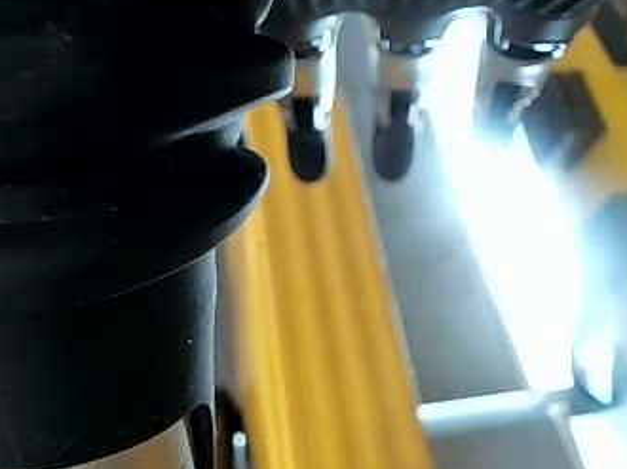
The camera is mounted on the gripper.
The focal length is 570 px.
### Distance of the point at 145,285 from the lens in inches?
2.5 in

### Distance of the point at 548,4 from the lens in inches?
4.1 in

### Distance of the point at 84,259 from the lens in inches?
2.2 in

### Distance of the point at 44,458 from the lens in inches?
2.7 in

### Distance of the point at 111,401 from the lens in inches?
2.7 in

### Distance of the point at 451,19 from the lens in inches?
4.3 in

### Say how far the point at 257,164 is from the point at 145,285. Give it in inches.
0.8 in

### How far does the point at 257,164 lie from the point of view of this shot in inches?
2.9 in

